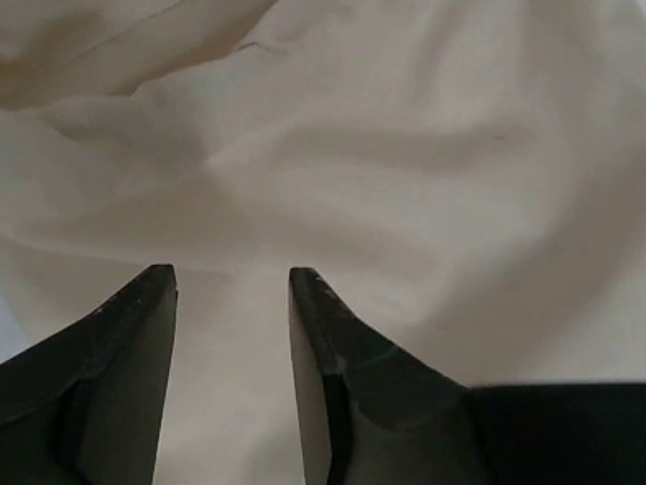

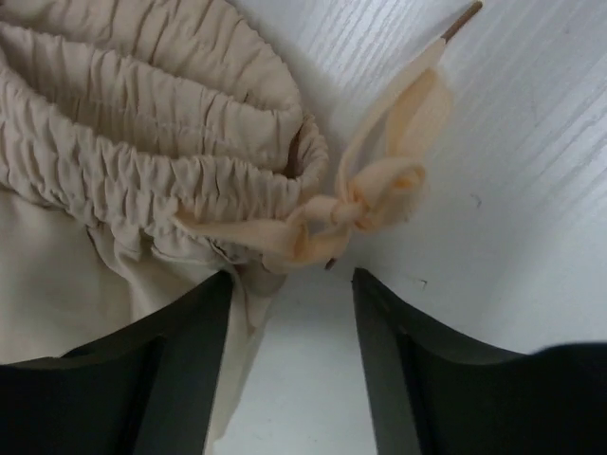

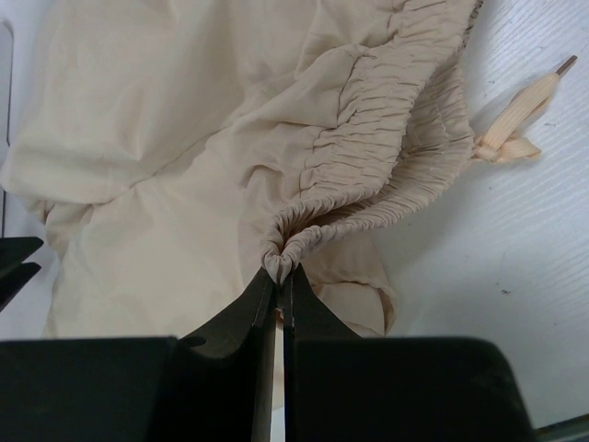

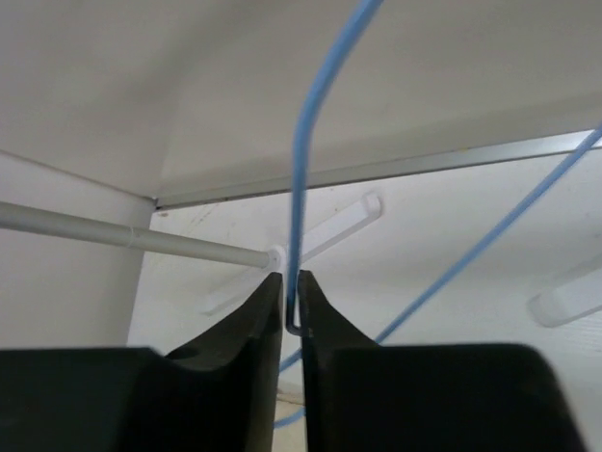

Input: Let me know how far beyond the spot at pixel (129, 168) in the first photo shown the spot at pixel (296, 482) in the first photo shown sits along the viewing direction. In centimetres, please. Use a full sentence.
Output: The distance from the camera to the spot at pixel (296, 482) in the first photo shown exceeds that to the spot at pixel (129, 168) in the first photo shown by 3.8 centimetres.
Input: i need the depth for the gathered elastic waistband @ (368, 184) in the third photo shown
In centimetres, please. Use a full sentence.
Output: The gathered elastic waistband @ (368, 184) in the third photo shown is at a depth of 18.1 centimetres.
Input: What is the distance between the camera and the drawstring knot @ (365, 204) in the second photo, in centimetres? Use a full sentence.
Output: The range from the camera to the drawstring knot @ (365, 204) in the second photo is 12.0 centimetres.
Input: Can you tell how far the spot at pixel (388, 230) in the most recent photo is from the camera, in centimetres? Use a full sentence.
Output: The spot at pixel (388, 230) in the most recent photo has a depth from the camera of 49.2 centimetres.
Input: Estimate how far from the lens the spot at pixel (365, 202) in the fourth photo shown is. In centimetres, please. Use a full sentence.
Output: From the lens, the spot at pixel (365, 202) in the fourth photo shown is about 50.9 centimetres away.
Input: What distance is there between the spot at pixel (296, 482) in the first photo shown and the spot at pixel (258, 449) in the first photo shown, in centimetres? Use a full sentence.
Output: From the spot at pixel (296, 482) in the first photo shown to the spot at pixel (258, 449) in the first photo shown it is 1.9 centimetres.
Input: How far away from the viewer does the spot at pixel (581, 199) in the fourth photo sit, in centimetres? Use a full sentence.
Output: The camera sees the spot at pixel (581, 199) in the fourth photo at a depth of 36.8 centimetres.
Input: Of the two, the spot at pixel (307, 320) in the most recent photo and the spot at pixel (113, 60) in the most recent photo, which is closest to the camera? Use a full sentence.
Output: Out of the spot at pixel (307, 320) in the most recent photo and the spot at pixel (113, 60) in the most recent photo, closest to the camera is the spot at pixel (307, 320) in the most recent photo.
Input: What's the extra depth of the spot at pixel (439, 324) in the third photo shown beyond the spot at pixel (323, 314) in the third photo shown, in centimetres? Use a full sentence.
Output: Seen from the camera, the spot at pixel (439, 324) in the third photo shown lies further off than the spot at pixel (323, 314) in the third photo shown by about 16.1 centimetres.
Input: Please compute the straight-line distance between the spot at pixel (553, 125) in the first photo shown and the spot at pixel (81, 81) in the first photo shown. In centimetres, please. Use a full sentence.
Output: As the crow flies, the spot at pixel (553, 125) in the first photo shown to the spot at pixel (81, 81) in the first photo shown is 14.9 centimetres.
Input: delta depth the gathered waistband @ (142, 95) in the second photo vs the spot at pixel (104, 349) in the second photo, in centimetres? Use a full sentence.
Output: The gathered waistband @ (142, 95) in the second photo sits deeper in the scene than the spot at pixel (104, 349) in the second photo, by 4.0 centimetres.
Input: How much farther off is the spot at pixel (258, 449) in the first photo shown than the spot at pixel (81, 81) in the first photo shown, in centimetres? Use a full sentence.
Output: With the spot at pixel (81, 81) in the first photo shown set to zero depth, the spot at pixel (258, 449) in the first photo shown sits at 3.4 centimetres.
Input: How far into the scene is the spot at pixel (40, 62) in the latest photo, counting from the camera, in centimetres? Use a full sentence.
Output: The range from the camera to the spot at pixel (40, 62) in the latest photo is 39.2 centimetres.
